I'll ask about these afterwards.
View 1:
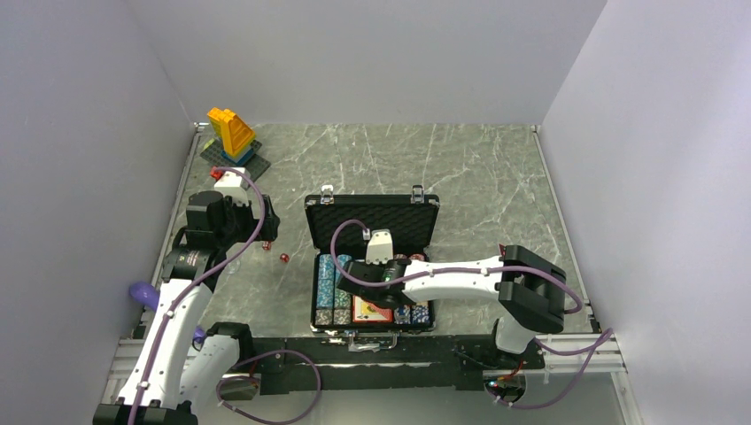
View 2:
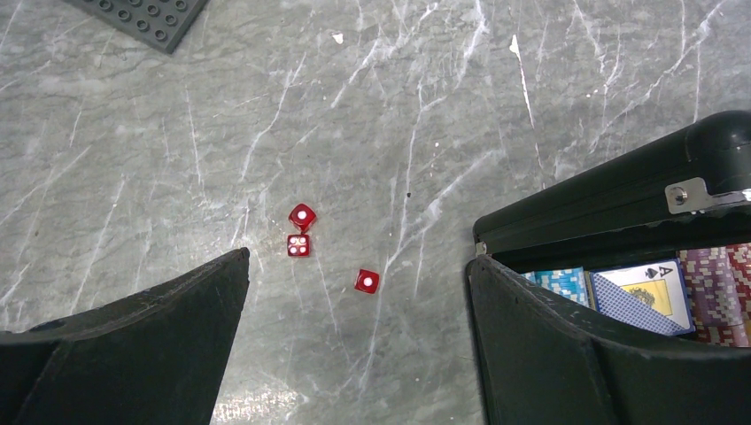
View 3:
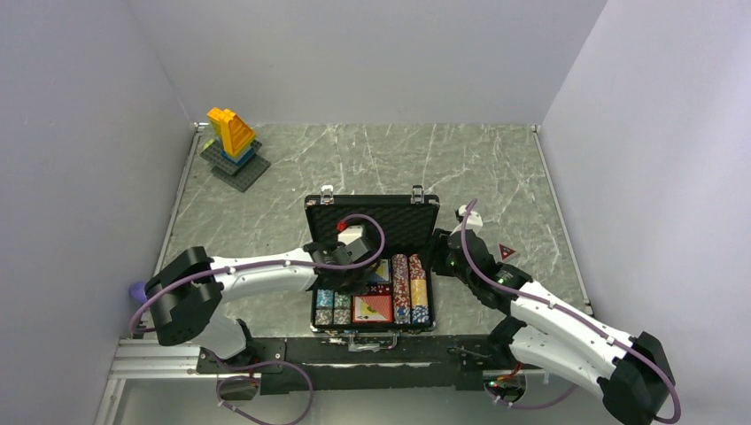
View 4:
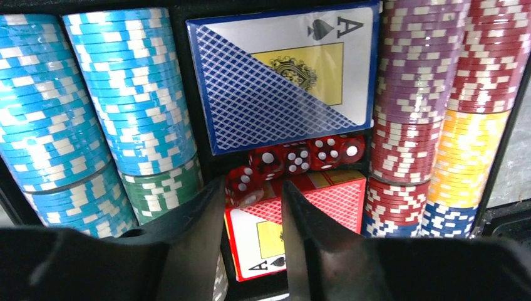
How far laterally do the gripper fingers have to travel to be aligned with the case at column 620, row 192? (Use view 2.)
right 10.5 centimeters

